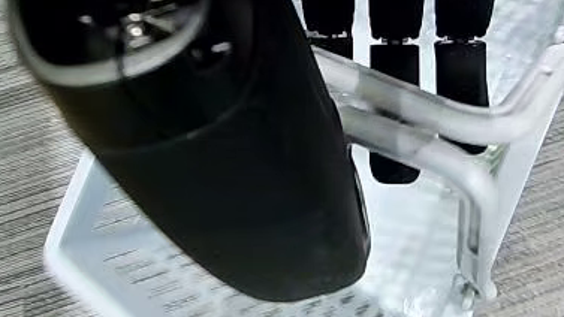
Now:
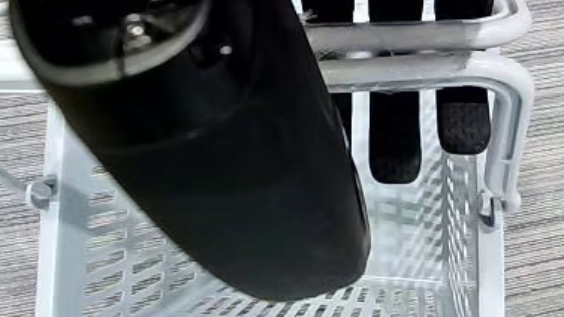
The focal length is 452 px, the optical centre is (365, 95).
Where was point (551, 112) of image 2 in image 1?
out of view
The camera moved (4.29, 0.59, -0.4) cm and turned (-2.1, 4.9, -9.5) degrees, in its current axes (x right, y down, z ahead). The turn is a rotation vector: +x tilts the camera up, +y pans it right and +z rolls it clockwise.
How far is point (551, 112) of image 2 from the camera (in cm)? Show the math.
In image 1: out of view, so can't triangulate
Depth by eye: about 72.7 cm
